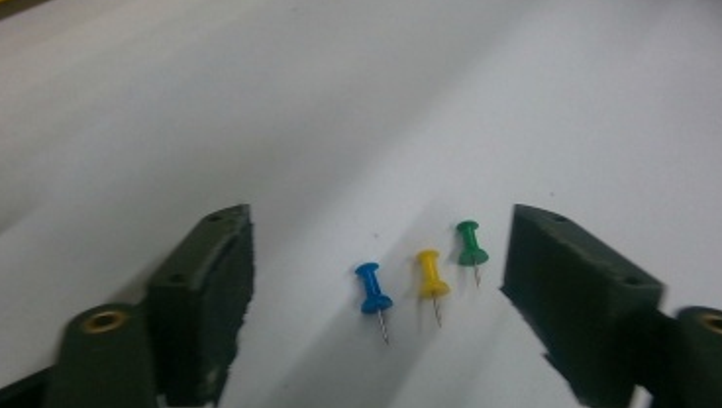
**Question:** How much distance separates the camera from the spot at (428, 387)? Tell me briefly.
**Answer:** From the viewpoint of this photo, the spot at (428, 387) is 4.6 in away.

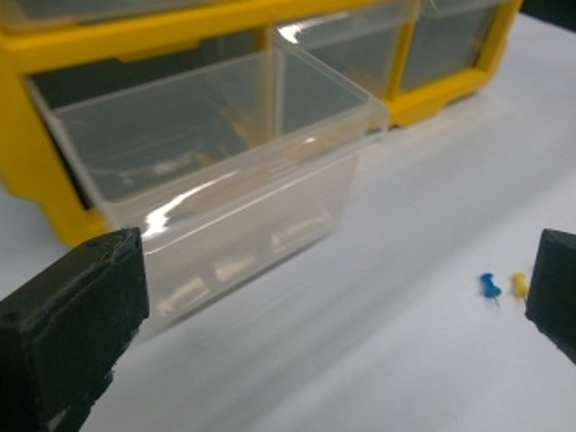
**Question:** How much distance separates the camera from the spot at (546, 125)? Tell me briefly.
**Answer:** From the viewpoint of this photo, the spot at (546, 125) is 14.0 in away.

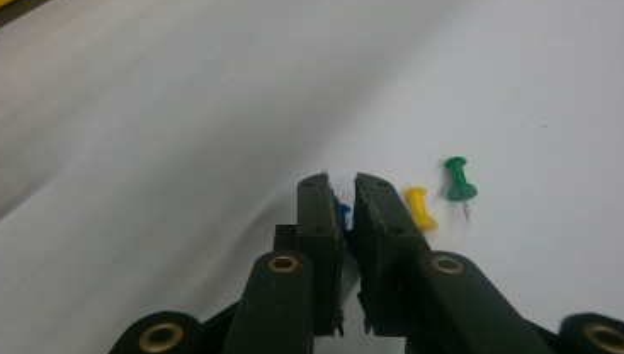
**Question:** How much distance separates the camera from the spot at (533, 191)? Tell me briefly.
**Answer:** From the viewpoint of this photo, the spot at (533, 191) is 4.9 in away.

